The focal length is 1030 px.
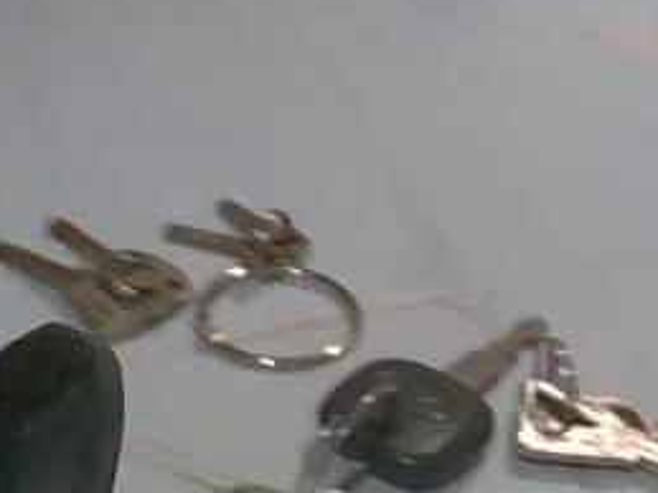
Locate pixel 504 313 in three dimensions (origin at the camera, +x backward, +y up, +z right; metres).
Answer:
(-0.261, -0.017, 0.044)

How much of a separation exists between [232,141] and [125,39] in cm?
11.2

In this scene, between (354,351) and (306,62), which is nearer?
(354,351)

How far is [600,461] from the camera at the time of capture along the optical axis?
0.689 ft

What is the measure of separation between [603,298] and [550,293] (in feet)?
0.046

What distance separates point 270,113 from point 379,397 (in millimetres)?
180

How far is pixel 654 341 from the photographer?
0.253m

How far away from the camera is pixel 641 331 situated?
0.845 feet

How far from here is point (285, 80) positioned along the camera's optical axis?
15.86 inches

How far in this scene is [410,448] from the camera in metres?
0.202

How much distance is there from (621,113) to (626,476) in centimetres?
21.7

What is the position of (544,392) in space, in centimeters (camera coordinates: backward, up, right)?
(-22.5, -3.2, 4.7)

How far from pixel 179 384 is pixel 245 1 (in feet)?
0.993

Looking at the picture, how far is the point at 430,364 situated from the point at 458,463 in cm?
4.0

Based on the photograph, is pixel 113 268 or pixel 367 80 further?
pixel 367 80

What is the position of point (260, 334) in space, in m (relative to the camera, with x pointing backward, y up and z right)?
(-0.247, -0.021, -0.016)

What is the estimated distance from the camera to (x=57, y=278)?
0.849 feet

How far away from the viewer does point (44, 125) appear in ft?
1.146

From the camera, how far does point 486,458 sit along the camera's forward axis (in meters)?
0.211

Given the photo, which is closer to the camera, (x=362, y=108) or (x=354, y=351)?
(x=354, y=351)

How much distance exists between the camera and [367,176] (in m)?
0.328
